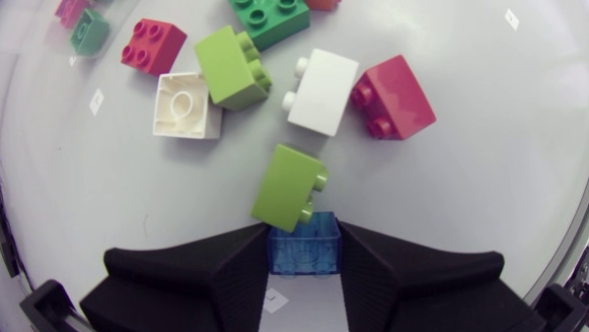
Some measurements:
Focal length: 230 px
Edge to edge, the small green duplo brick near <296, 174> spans 2.0cm.
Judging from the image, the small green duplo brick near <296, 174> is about 3.1cm long.
